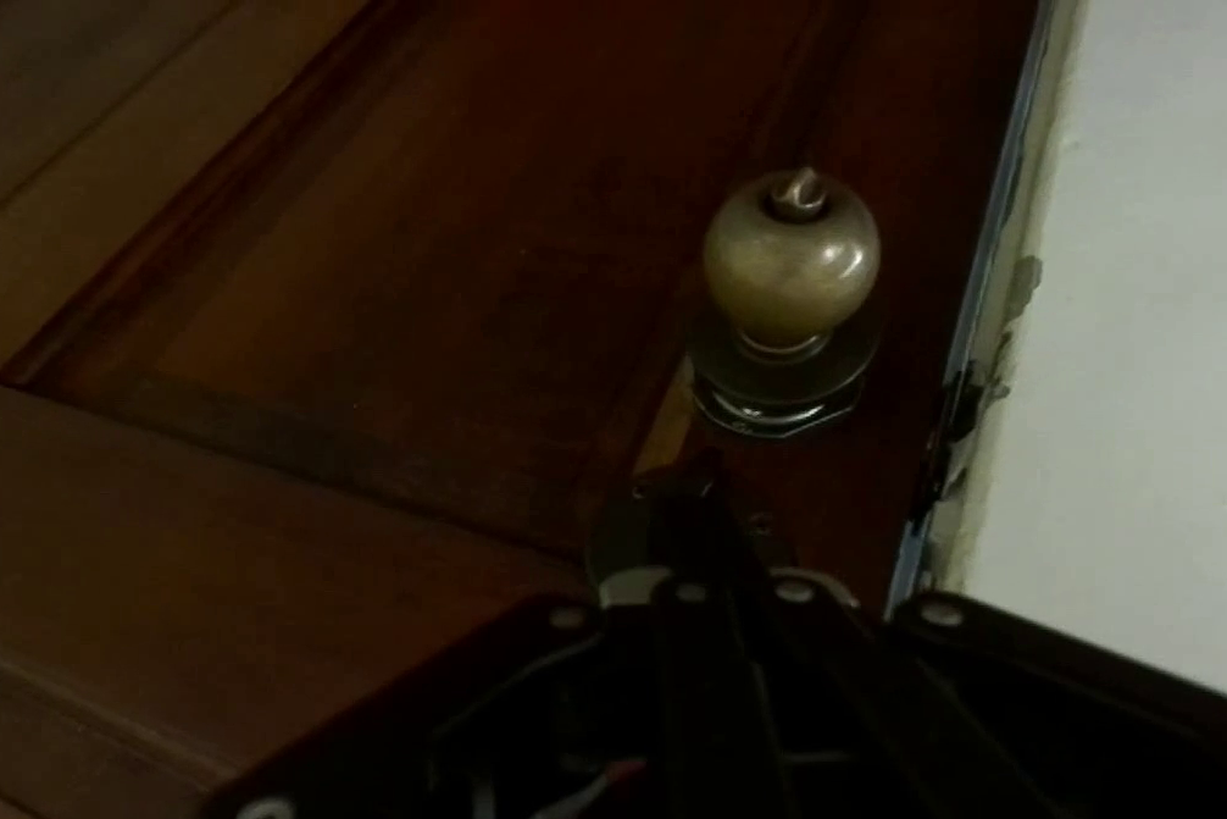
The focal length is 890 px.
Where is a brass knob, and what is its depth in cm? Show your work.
Position in the image: (792, 245)
Edge pixels: (718, 307), (864, 204)
Apparent size = √((864 − 718)² + (307 − 204)²) = 179 px
Real size ≈ 5.1 cm
Distance = focal length × real size / apparent size = 890 × 5.1 / 179 = 25.4 cm
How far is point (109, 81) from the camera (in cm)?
57.9
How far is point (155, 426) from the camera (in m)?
0.38
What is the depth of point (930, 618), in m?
0.12
